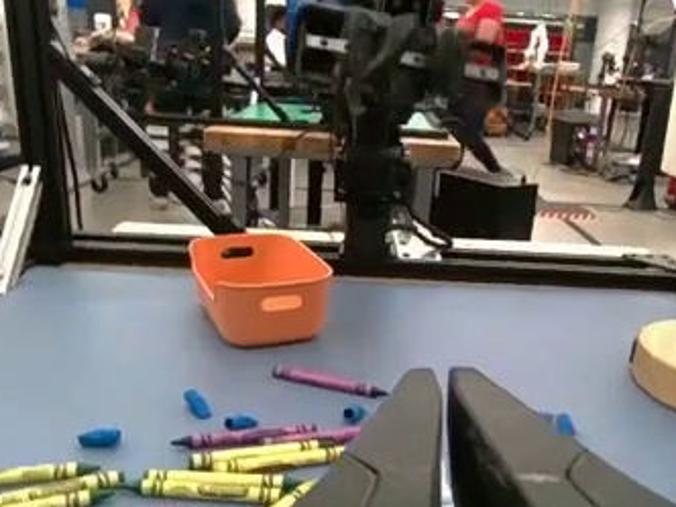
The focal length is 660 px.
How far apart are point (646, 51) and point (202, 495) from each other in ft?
17.638

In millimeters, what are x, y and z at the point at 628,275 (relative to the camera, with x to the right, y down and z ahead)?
(341, 26, 755)

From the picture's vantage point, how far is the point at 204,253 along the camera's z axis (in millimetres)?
667

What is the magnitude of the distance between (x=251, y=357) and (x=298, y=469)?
0.163m

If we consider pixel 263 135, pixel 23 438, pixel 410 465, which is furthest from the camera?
pixel 263 135

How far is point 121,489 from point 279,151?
5.905 ft

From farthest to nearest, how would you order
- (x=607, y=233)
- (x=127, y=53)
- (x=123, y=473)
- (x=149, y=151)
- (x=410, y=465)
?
(x=607, y=233), (x=127, y=53), (x=149, y=151), (x=123, y=473), (x=410, y=465)

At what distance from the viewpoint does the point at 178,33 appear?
2601 mm

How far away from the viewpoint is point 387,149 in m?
0.708

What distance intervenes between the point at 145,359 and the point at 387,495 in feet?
1.646

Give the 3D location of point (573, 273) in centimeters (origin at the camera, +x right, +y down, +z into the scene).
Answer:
(27.6, 2.4, 76.0)

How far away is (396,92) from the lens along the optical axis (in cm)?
57.6

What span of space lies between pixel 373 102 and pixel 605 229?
13.828 ft

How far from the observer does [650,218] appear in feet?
15.602

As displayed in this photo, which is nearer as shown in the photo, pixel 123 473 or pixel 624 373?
pixel 123 473

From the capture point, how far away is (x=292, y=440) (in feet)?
1.382

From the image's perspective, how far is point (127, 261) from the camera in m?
0.779

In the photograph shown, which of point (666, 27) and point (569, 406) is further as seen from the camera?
point (666, 27)

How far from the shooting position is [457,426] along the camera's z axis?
0.093 metres

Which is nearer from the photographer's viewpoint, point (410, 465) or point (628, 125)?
point (410, 465)

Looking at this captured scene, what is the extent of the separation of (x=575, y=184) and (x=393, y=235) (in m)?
4.655

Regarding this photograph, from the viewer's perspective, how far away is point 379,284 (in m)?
0.737

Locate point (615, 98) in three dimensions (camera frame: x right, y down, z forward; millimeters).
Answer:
(2117, -1176, 4971)
